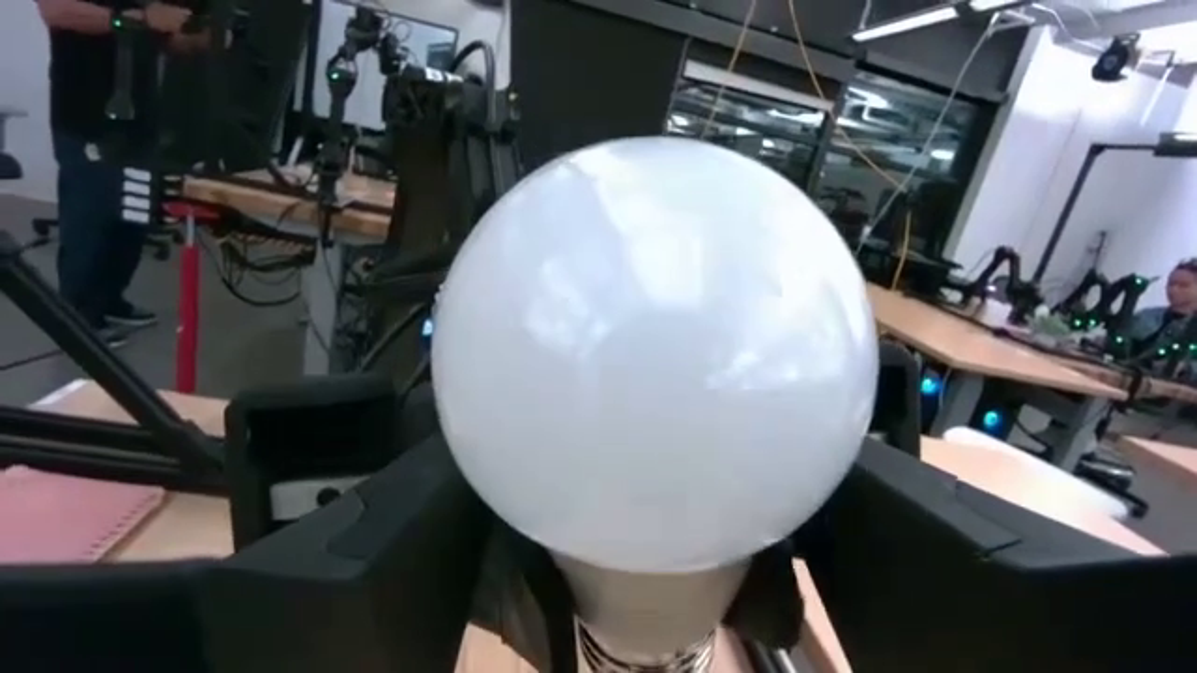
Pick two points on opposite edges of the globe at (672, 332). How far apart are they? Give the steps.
True size ≈ 4.9 cm
Edge pixels: (530, 537), (780, 178)
Size in the image = sqrt((780 - 530)^2 + (537 - 178)^2) = 437 px
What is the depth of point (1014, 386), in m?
2.576
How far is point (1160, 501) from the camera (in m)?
2.956
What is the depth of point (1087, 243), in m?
3.458
